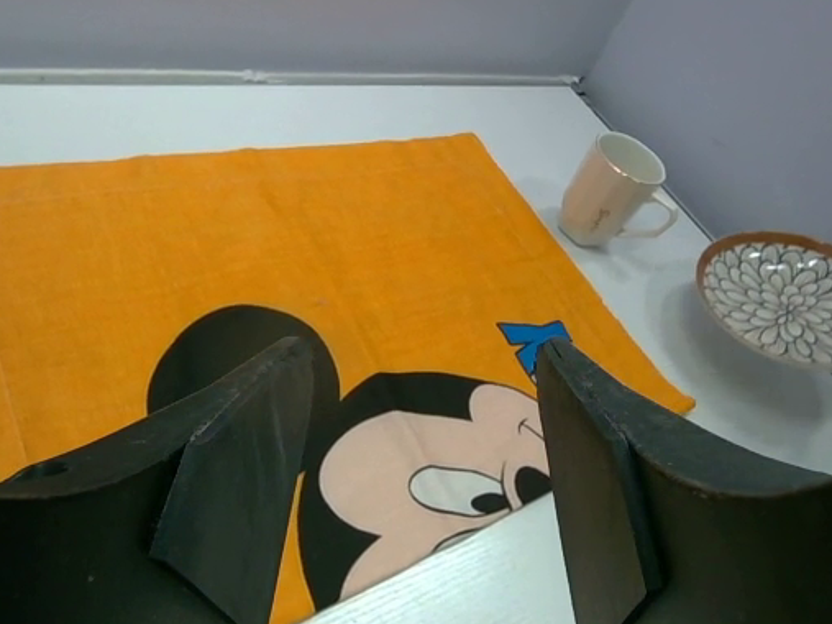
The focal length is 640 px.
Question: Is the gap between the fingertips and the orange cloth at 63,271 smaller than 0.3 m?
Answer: no

